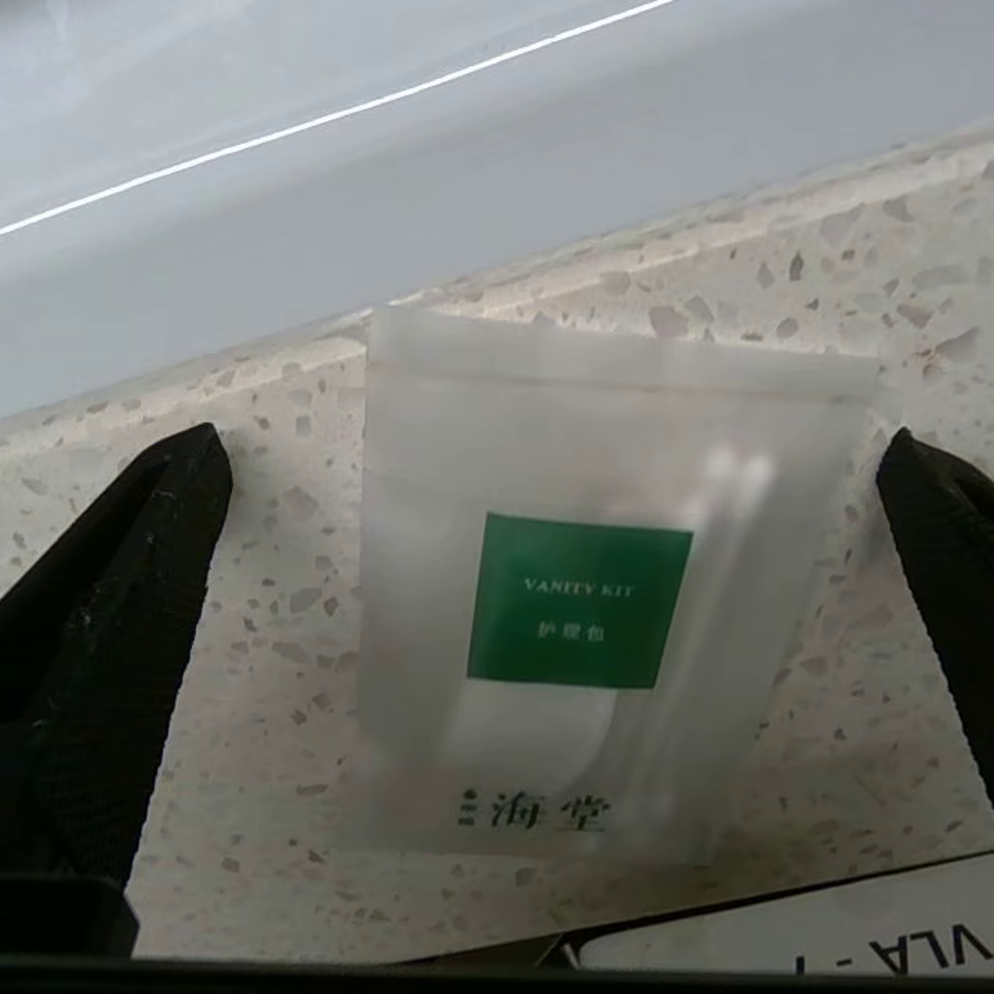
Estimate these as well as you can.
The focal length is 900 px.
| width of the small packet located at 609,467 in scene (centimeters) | 6.8 |
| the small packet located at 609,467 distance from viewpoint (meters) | 0.126 |
